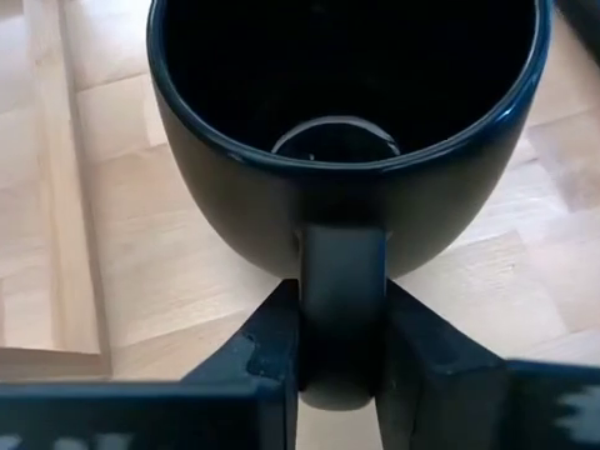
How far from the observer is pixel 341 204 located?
3.34 inches

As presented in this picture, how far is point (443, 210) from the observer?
0.311 feet

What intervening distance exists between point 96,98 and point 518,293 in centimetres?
22.5

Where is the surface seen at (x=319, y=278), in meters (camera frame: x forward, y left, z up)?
(0.082, -0.004, -0.011)

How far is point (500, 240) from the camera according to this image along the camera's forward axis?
0.176 meters

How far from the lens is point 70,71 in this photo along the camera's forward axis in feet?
0.709

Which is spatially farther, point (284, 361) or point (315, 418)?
point (315, 418)

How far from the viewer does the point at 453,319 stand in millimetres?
166

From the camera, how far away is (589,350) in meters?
0.160

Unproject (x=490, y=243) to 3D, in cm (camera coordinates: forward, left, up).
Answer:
(17.5, -8.2, -0.8)

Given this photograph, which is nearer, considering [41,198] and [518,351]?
[518,351]

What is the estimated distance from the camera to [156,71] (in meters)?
0.092

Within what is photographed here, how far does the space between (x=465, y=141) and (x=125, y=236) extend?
152 millimetres

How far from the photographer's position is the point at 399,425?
71mm

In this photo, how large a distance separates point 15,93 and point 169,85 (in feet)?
0.597

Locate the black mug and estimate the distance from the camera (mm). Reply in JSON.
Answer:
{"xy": [339, 113], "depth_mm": 167}

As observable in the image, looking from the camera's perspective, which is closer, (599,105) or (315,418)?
(315,418)

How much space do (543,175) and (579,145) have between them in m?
0.024
